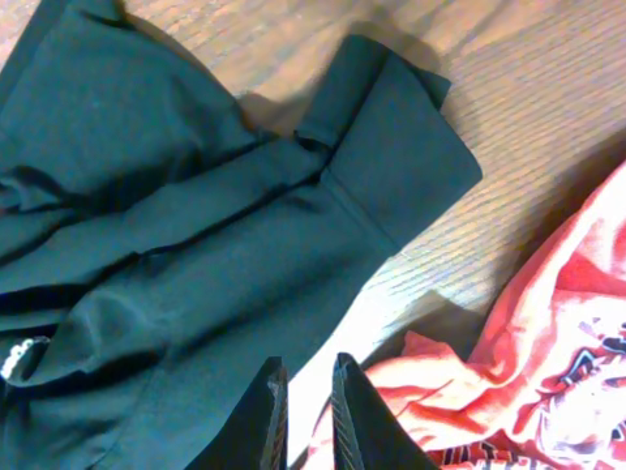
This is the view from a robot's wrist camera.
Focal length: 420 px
gripper advance needed to reach the shirt at pixel [154, 235]: 17.5 centimetres
measured fingertip distance to the red printed tee at pixel [599, 325]: 24.3 centimetres
side shift to align with the shirt at pixel [154, 235]: left by 9.9 centimetres
